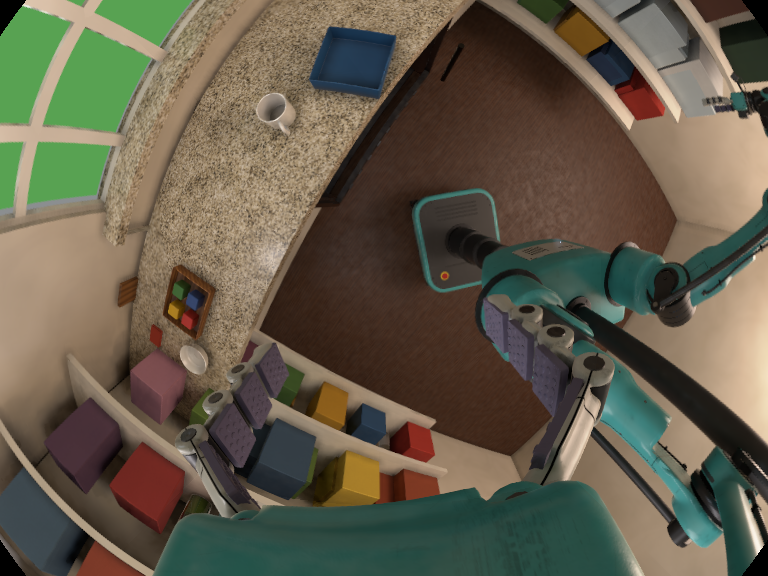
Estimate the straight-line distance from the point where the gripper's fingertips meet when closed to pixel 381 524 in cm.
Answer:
11.3

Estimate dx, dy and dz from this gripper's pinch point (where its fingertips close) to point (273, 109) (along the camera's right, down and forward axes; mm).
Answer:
(-328, -561, 514)

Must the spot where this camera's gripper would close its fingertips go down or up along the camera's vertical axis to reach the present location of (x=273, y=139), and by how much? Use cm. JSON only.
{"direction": "up", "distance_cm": 47.0}

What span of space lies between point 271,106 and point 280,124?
0.112 m

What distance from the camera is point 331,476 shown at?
102.7 cm

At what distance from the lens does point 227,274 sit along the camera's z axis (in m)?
0.817

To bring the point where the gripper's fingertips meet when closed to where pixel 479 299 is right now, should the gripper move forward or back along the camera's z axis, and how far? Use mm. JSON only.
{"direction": "forward", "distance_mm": 379}

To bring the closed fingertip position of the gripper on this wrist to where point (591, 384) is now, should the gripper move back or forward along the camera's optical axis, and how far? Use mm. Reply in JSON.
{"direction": "back", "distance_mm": 84}

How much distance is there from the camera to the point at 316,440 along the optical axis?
1097 millimetres

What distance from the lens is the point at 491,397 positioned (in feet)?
6.919

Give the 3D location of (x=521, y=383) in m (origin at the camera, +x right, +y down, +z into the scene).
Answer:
(1.180, 0.819, 2.078)

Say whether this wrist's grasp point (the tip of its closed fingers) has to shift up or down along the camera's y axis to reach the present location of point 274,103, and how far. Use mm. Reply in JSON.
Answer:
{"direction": "up", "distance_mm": 562}

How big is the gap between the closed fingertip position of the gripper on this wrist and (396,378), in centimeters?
198.6

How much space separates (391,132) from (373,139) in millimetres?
119

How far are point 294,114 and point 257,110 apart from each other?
11.5 centimetres

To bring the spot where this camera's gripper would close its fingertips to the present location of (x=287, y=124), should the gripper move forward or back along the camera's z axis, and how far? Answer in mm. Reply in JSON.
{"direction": "forward", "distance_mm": 518}

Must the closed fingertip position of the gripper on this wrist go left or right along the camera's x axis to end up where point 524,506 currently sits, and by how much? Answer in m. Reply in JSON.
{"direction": "right", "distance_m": 0.023}

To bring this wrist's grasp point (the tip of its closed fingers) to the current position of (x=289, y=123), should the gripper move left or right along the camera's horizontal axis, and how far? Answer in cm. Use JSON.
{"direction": "left", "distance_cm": 27.0}

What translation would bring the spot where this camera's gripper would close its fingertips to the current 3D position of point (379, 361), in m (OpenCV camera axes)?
(-0.031, 0.508, 1.823)

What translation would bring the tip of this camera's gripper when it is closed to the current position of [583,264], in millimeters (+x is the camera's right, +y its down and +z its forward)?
(450, -81, 362)
